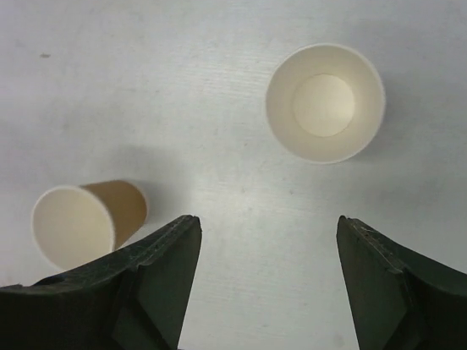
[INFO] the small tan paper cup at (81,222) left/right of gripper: left
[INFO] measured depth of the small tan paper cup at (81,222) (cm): 35.8
